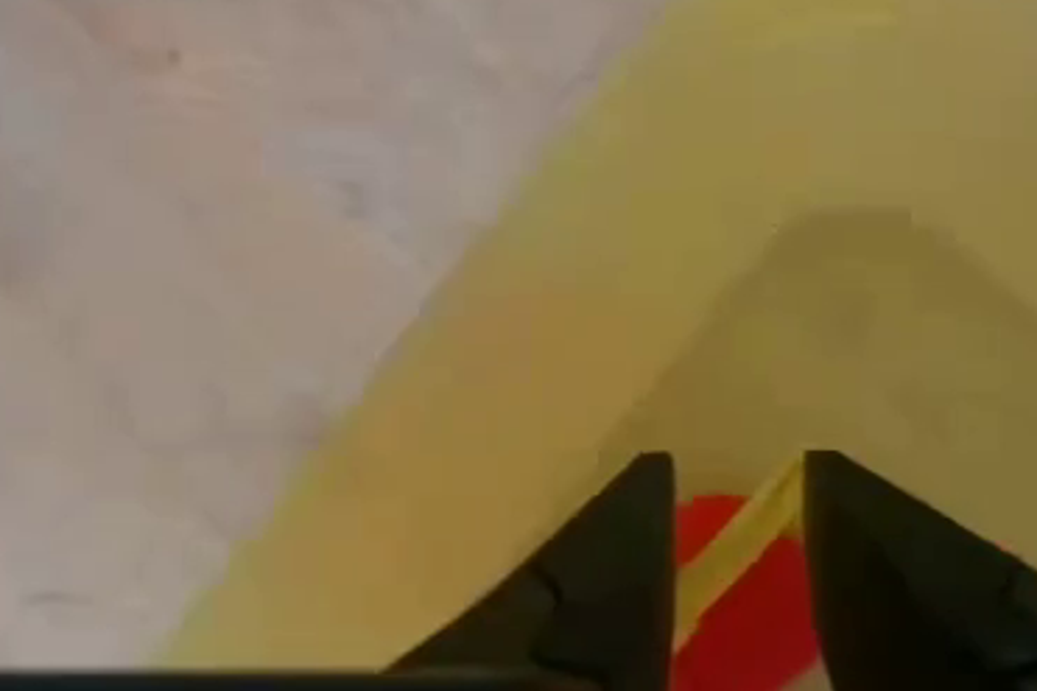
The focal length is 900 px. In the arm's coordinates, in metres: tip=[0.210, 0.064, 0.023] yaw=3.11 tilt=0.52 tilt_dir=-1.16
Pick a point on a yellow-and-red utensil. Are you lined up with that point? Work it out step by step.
Yellow-and-red utensil: pixel (711, 616)
Spot straight below the gripper: (769, 468)
Error right in the picture ≈ -0.006 m
Error up in the picture ≈ -0.020 m
Picture right, in the arm's axes = (cos(yaw), sin(yaw)) = (cos(3.11), sin(3.11)) = (-1.000, 0.032)
Picture up, in the arm's axes = (-sin(yaw), cos(yaw)) = (-0.032, -1.000)
Move = error right × picture right + error up × picture up = -0.006 × (-1.000, 0.032) + (-0.020) × (-0.032, -1.000) = (0.007, 0.020) m
Target = tip + move = (0.210, 0.064) + (0.007, 0.020) = (0.217, 0.084) m
Length of the move = √(0.007² + 0.020²) = 0.021 m
Lined up (within 0.02 m)? 0.021 ≥ 0.02, so no
